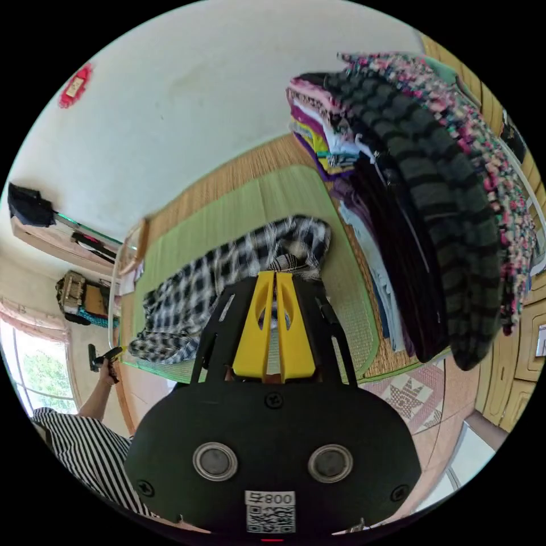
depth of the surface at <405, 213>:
6.4 inches
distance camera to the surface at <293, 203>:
16.7 inches
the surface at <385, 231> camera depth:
8.6 inches
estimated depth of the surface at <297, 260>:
14.6 inches
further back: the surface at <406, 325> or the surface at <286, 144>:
The surface at <286, 144>
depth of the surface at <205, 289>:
18.6 inches
